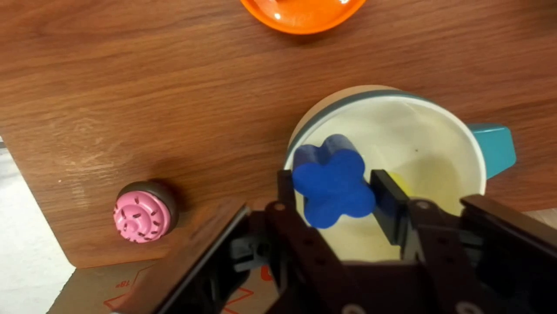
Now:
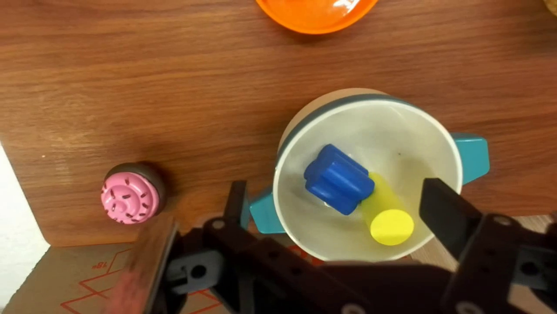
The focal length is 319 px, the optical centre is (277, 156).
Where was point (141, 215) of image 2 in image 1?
[153, 233]
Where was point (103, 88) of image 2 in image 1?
[108, 110]
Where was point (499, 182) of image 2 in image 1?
[531, 172]
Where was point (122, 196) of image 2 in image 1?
[133, 215]
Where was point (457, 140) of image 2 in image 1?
[475, 132]
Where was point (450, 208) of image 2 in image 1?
on the gripper
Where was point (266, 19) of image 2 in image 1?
[261, 24]
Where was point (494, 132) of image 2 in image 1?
[520, 118]
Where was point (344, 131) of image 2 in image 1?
[353, 131]
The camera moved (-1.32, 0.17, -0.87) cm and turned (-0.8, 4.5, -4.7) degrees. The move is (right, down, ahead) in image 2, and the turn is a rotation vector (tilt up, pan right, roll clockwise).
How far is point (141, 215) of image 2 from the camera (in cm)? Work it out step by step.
In image 1: (153, 233)
Lens distortion: small
Corrected for the turn = (153, 233) rotated by (0.8, -4.5, 4.7) degrees = (118, 219)
Disparity in x = 118 − 141 = -23 px
Pixels from centre = 118 − 277 = -159 px
Depth = (focal length × move right − pixels from centre × move ahead) ÷ disparity = (319 × (-1.32) − (-159) × (-0.87)) ÷ (-23) = (-421.08 − 138.33) ÷ (-23) = -559.41 ÷ (-23) = 24.3 cm
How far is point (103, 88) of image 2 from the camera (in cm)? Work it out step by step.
In image 1: (108, 110)
Lens distortion: small
Corrected for the turn = (108, 110) rotated by (0.8, -4.5, 4.7) degrees = (79, 88)
Disparity in x = 79 − 103 = -24 px
Pixels from centre = 79 − 277 = -198 px
Depth = (focal length × move right − pixels from centre × move ahead) ÷ disparity = (319 × (-1.32) − (-198) × (-0.87)) ÷ (-24) = (-421.08 − 172.26) ÷ (-24) = -593.34 ÷ (-24) = 24.7 cm
